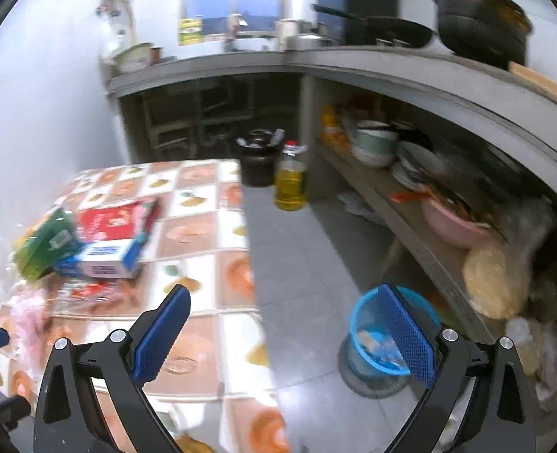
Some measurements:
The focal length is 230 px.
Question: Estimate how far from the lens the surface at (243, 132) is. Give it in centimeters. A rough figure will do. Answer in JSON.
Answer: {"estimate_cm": 142}

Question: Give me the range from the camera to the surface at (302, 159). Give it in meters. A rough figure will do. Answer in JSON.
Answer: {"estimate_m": 1.08}

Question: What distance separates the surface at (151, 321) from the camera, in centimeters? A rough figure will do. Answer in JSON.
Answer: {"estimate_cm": 8}

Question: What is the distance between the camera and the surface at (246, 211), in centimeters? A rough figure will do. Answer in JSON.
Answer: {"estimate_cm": 118}

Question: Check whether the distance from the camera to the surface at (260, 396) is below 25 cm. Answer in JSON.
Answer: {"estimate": true}

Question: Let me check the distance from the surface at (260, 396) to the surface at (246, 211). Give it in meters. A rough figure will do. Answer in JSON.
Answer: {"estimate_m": 1.05}

